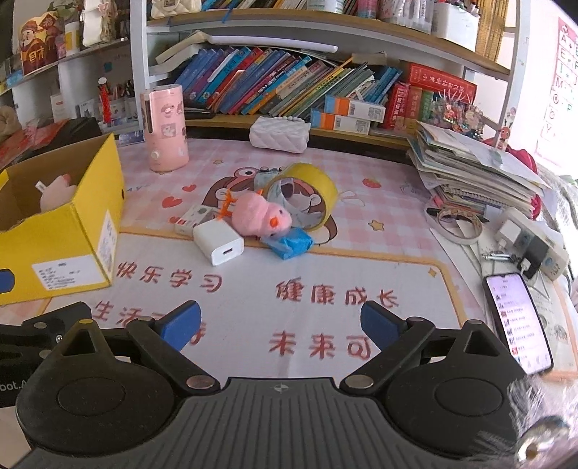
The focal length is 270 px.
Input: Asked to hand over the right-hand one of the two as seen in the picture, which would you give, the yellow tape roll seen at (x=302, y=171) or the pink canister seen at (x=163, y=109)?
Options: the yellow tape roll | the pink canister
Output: the yellow tape roll
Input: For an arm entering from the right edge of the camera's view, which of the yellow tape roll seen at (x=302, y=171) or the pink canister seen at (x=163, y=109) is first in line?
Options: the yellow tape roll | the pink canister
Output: the yellow tape roll
